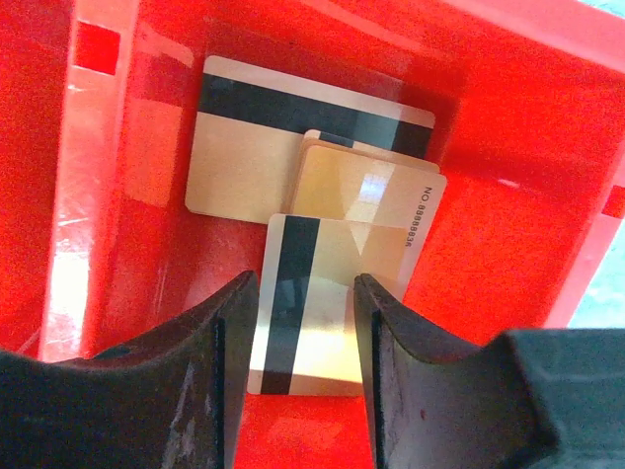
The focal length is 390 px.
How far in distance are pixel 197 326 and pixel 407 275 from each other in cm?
9.1

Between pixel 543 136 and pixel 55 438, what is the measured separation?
0.131 meters

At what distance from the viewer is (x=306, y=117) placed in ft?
0.462

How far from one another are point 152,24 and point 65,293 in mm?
67

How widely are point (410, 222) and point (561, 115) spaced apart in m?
0.060

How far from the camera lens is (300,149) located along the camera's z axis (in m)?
0.142

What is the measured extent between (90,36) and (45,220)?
9.1cm

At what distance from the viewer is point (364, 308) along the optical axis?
4.01 inches

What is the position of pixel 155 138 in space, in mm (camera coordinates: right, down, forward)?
(-44, -27, 109)

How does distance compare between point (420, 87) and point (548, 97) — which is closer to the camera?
point (548, 97)

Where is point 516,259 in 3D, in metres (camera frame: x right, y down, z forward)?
(0.064, 0.008, 0.119)

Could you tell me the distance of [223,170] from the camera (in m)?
0.144

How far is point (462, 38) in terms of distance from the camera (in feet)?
0.317

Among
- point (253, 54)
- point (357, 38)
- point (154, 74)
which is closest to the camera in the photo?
point (154, 74)

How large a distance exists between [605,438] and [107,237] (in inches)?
3.87

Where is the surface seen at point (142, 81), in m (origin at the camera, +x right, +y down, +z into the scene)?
(-0.040, -0.036, 0.090)

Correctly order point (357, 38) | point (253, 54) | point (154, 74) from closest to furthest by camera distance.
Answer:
1. point (154, 74)
2. point (357, 38)
3. point (253, 54)

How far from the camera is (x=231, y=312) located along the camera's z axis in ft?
0.345

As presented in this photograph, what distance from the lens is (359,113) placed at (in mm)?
142

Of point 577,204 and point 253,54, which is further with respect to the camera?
point 253,54

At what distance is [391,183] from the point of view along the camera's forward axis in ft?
0.465

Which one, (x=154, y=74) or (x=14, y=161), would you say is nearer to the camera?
(x=154, y=74)

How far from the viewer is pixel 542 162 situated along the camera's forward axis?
11.4 centimetres
